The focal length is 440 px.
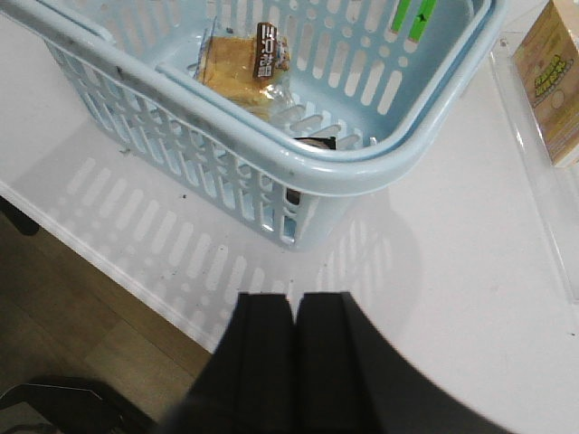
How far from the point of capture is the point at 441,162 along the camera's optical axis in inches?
18.05

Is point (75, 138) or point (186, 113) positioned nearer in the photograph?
point (186, 113)

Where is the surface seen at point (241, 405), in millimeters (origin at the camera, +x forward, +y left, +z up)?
(73, 7, -32)

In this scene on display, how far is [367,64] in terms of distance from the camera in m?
0.41

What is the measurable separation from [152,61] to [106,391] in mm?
880

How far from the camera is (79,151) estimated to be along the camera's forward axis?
42.4 cm

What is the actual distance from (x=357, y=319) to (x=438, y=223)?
35.1 centimetres

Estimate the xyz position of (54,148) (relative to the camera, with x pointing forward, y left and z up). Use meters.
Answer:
(0.423, 0.219, 0.054)

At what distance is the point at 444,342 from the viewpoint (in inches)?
14.63

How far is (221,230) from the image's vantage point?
0.40 metres

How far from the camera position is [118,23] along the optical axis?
1.342ft

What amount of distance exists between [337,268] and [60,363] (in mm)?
957

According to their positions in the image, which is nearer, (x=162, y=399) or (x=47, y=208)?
(x=47, y=208)

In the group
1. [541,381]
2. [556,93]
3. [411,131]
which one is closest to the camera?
[411,131]

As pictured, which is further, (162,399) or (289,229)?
(162,399)

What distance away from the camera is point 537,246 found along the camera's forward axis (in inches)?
16.63

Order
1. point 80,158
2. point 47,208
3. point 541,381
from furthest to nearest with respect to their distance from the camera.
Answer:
point 80,158 > point 47,208 > point 541,381

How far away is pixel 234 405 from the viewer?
73 mm

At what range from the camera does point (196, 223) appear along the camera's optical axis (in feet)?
1.31

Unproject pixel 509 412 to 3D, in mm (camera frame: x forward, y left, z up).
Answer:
(350, -174, -161)

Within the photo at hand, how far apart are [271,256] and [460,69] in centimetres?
21.5

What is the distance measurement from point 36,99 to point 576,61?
523 millimetres

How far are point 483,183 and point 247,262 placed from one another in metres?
0.25
